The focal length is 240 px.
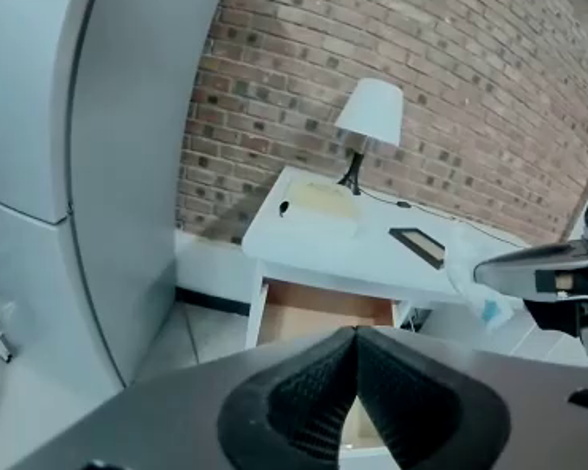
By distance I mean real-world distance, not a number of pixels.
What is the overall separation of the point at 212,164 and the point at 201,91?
267mm

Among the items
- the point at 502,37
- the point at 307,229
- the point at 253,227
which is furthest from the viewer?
the point at 502,37

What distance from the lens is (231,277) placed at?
107.8cm

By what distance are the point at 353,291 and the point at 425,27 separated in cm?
94.3

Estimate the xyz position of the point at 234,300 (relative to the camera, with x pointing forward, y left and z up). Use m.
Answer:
(1.100, 0.274, -0.299)

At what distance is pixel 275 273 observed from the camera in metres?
0.444

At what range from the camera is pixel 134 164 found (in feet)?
1.853

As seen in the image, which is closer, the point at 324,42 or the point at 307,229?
the point at 307,229

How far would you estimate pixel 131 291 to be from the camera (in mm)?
694

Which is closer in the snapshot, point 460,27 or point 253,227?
point 253,227

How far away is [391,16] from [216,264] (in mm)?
1197

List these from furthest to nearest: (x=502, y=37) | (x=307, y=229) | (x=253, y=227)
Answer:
(x=502, y=37) → (x=307, y=229) → (x=253, y=227)

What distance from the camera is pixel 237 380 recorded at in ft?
0.234

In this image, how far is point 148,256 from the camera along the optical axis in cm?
77.7

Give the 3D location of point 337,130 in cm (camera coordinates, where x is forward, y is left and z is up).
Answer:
(81.4, -14.9, 38.0)

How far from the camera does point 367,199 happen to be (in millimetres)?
754

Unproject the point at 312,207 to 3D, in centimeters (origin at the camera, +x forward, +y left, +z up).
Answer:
(44.7, -3.3, 5.2)

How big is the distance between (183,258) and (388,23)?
48.50 inches

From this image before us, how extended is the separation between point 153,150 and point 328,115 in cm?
57.2

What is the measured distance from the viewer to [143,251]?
736 millimetres

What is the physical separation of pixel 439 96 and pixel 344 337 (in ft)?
3.258

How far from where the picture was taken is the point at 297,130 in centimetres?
82.2
